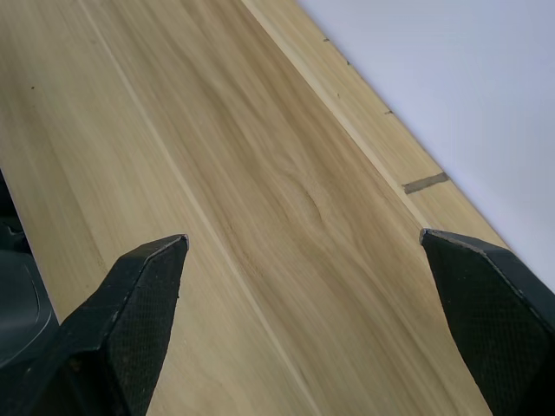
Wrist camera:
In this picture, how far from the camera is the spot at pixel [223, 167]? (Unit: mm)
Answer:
241 mm
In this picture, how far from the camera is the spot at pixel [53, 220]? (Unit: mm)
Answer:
211 mm
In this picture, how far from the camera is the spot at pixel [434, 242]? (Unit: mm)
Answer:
97 mm
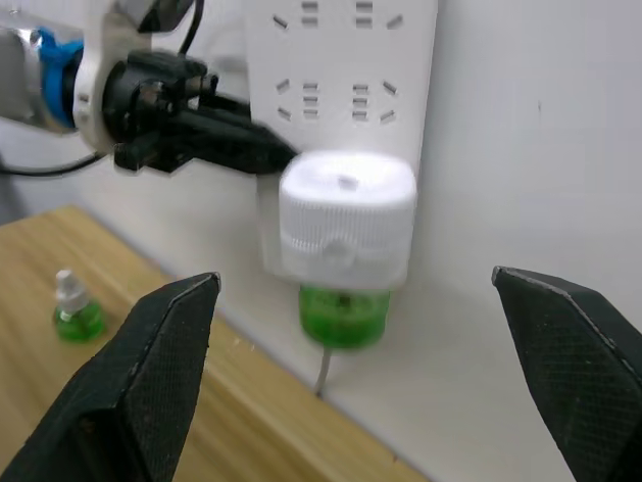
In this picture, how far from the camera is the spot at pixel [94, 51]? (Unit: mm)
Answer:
183 mm
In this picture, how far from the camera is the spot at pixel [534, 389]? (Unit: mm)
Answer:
85 mm
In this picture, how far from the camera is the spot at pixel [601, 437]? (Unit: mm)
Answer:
64 mm
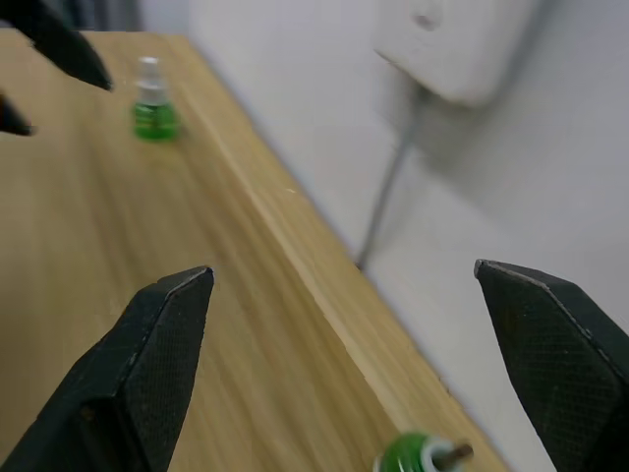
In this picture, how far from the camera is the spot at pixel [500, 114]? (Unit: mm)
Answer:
206 mm
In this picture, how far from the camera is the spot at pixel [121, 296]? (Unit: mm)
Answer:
281 mm
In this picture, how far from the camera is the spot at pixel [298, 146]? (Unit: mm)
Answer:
411 mm
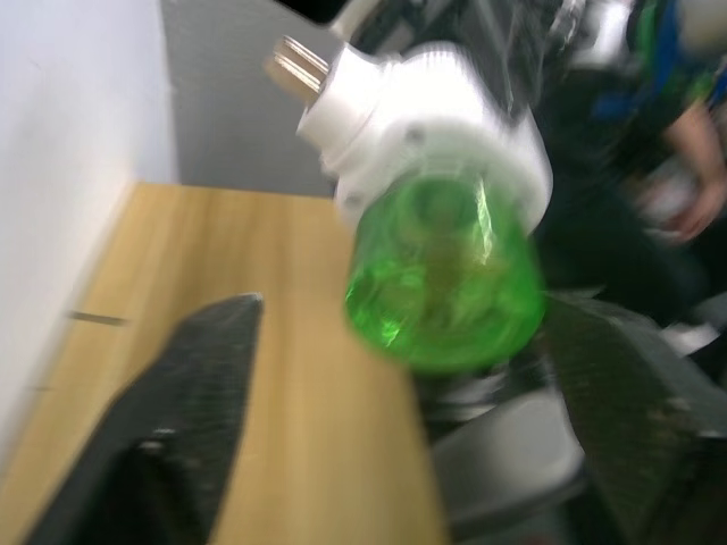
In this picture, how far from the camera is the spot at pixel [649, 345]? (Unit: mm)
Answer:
69 mm
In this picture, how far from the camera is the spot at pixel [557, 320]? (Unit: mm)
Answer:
89 mm
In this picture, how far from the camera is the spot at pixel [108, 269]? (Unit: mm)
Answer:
436 mm
